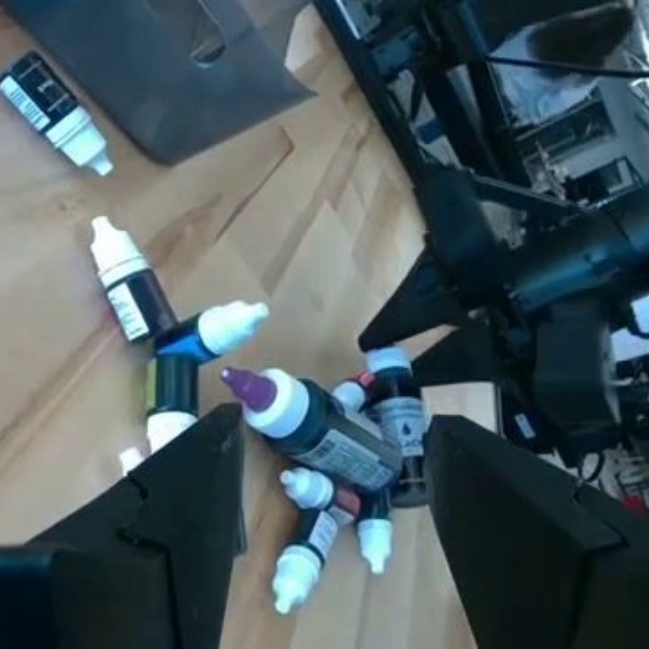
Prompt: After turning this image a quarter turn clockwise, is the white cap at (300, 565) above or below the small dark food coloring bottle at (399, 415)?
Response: Above.

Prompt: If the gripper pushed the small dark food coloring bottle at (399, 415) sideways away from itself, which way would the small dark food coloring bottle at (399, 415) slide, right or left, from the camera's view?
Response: Right.

